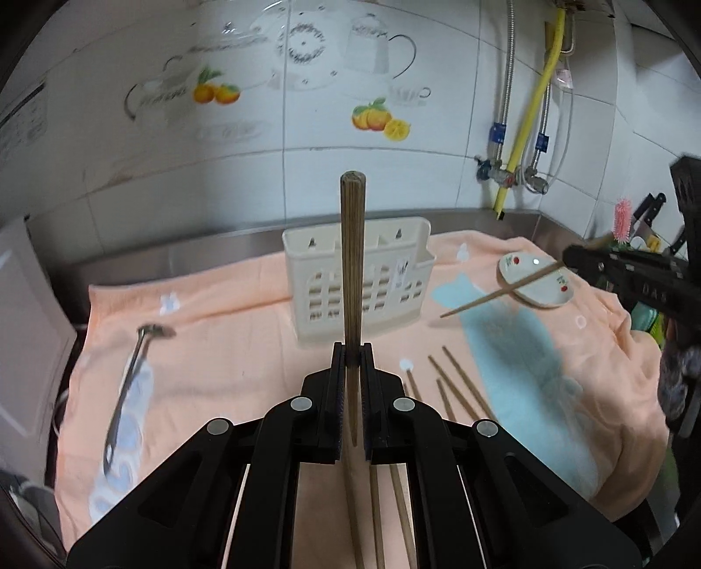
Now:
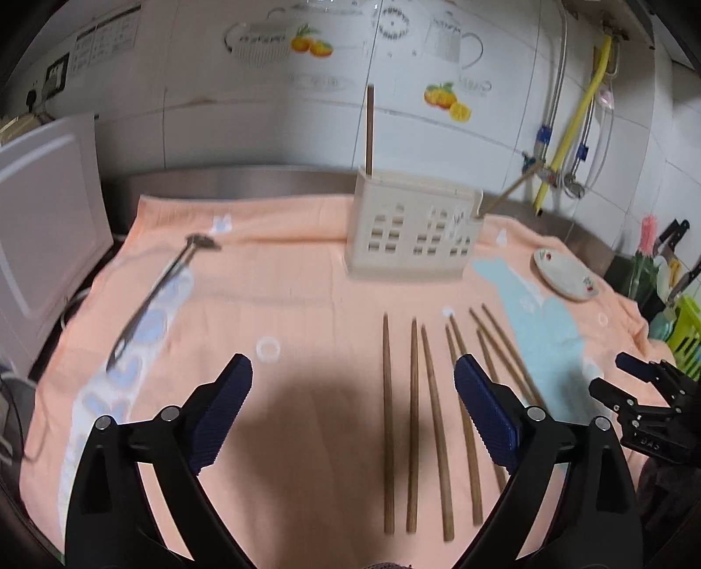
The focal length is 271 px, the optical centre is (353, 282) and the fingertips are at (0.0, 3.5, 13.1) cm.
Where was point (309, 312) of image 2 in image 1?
[264, 394]
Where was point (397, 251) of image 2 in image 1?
[341, 314]
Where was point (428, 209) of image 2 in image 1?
[366, 269]
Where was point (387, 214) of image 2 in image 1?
[322, 284]
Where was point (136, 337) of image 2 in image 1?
[118, 443]
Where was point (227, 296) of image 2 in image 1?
[185, 390]
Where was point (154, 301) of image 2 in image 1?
[124, 404]
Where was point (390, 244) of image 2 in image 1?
[332, 309]
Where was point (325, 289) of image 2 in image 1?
[276, 364]
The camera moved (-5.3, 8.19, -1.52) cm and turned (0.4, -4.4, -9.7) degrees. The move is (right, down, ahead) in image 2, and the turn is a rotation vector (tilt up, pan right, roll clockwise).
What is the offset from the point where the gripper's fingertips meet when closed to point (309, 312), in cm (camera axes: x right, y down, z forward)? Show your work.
Match in image 1: (264, 394)
Lens distortion: too large to triangulate
Estimated depth: about 30.4 cm
Right of the camera = (x - centre x) * depth / focal length = (309 - 353) * 30.4 / 271 = -4.9 cm
Down from the camera = (y - centre y) * depth / focal length = (312 - 282) * 30.4 / 271 = 3.4 cm
Offset = (right, down, depth) - fingertips = (-4.9, 3.4, 30.4) - (0.0, 3.5, 13.1) = (-4.9, -0.1, 17.3) cm
If I closed now, would that point be between the fingertips? no
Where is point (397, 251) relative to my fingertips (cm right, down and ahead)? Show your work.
Match in image 1: (341, 314)
Lens distortion: small
With the camera's turn undone = (341, 314) rotated by (-0.4, 4.4, 9.7) degrees = (356, 315)
Parallax in y = 315 - 251 = 64 px
Pixels from centre = 315 - 282 = 33 px
Depth = (focal length * move down - pixels from centre * move ahead) / parallax = (271 * 8.19 - 33 * (-1.52)) / 64 = (2219.49 - (-50.16)) / 64 = 2269.65 / 64 = 35.5 cm
Right of the camera = (x - centre x) * depth / focal length = (397 - 353) * 35.5 / 271 = 5.8 cm
Down from the camera = (y - centre y) * depth / focal length = (251 - 282) * 35.5 / 271 = -4.1 cm
Offset = (right, down, depth) - fingertips = (5.8, -4.1, 35.5) - (0.0, 3.5, 13.1) = (5.8, -7.6, 22.4) cm
If I closed now, would that point be between the fingertips? no
